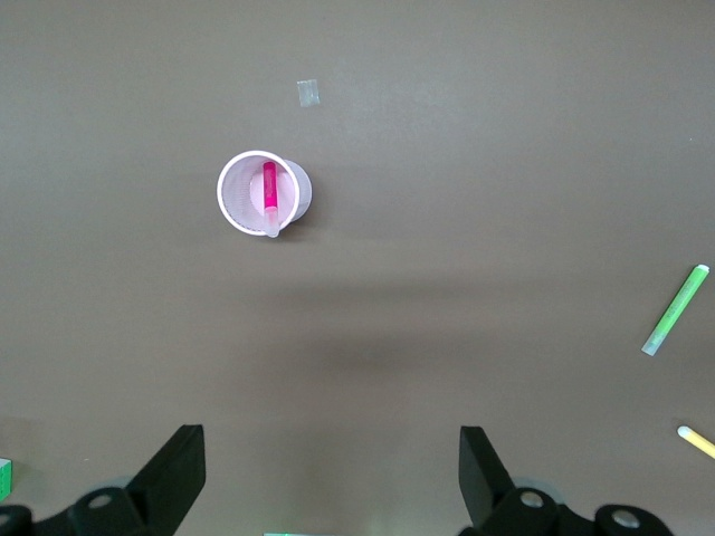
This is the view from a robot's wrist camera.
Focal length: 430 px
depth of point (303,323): 59.6 cm
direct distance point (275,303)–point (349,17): 37.0 cm
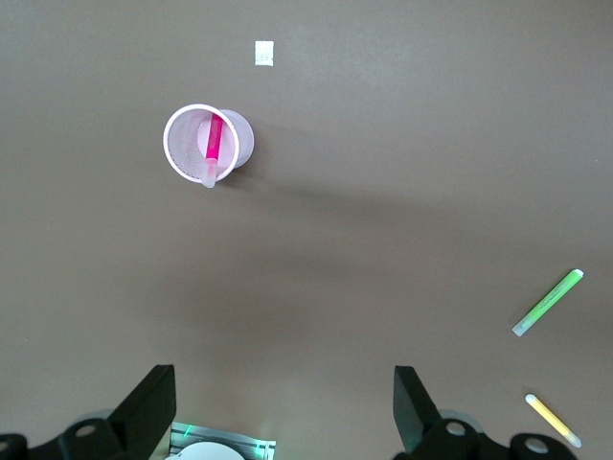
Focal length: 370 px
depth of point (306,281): 58.1 cm
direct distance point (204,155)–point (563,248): 53.4 cm
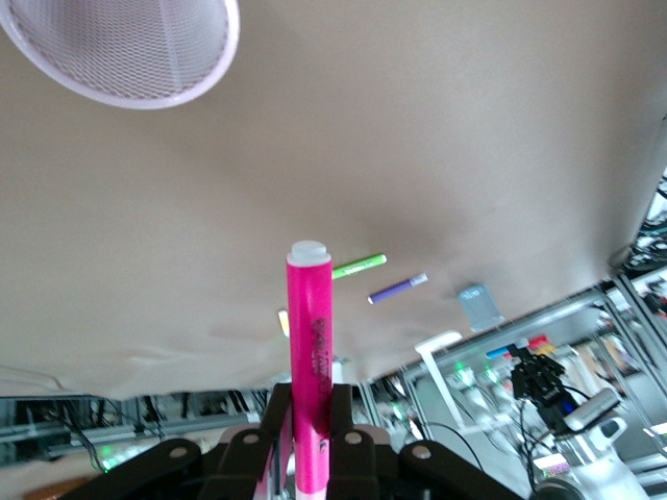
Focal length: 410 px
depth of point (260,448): 11.3 cm
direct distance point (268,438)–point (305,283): 4.7 cm
